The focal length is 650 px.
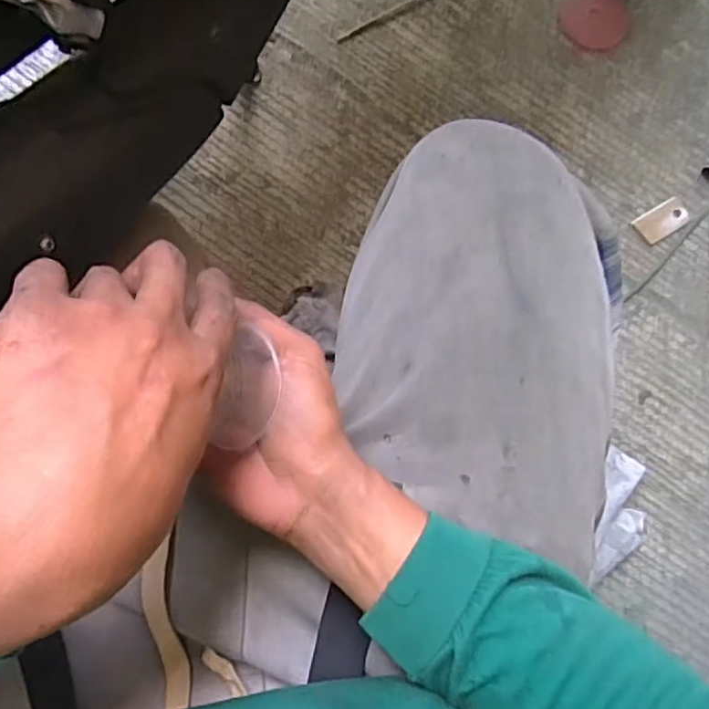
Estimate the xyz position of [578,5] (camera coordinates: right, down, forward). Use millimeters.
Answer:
(304, -473, 915)

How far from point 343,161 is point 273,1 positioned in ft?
0.876

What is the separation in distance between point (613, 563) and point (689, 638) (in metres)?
0.152

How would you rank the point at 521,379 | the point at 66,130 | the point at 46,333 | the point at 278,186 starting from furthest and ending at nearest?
the point at 278,186
the point at 66,130
the point at 521,379
the point at 46,333

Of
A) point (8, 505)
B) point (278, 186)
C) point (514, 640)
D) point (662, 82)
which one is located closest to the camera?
point (8, 505)

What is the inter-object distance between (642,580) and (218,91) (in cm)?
74.1

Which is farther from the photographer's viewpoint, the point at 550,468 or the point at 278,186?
the point at 278,186

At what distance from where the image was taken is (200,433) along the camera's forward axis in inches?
9.26

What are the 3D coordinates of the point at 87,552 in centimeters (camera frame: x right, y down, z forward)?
(-8.0, 5.9, 18.7)

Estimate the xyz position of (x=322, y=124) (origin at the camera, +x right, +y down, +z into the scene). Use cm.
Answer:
(-4.1, -29.2, 83.9)

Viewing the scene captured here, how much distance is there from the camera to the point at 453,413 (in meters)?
0.376

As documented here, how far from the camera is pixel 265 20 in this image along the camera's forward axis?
1.905 ft

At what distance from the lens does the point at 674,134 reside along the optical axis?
90.3 centimetres

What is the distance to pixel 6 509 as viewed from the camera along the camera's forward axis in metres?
0.176

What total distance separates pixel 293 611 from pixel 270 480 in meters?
0.109

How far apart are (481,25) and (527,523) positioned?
749 mm

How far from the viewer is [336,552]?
325mm

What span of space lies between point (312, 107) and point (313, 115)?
1.1 centimetres

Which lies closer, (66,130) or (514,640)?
(514,640)

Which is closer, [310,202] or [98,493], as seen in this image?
[98,493]

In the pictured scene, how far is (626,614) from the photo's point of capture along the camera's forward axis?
80.7cm

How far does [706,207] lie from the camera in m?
0.888

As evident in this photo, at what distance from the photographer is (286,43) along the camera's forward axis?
33.40 inches
